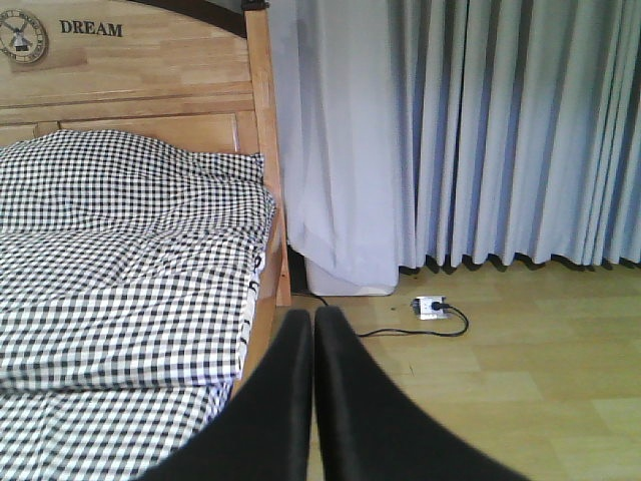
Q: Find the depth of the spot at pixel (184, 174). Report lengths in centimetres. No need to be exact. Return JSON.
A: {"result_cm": 146}
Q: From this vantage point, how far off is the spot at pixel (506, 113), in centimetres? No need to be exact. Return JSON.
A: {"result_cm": 174}
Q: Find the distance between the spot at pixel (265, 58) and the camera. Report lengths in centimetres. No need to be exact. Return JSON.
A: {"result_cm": 147}
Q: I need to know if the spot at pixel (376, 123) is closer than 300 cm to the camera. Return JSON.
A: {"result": true}
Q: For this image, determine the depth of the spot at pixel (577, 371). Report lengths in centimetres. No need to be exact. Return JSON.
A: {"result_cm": 142}
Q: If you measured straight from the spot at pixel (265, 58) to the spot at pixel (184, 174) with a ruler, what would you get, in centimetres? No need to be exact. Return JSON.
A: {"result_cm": 42}
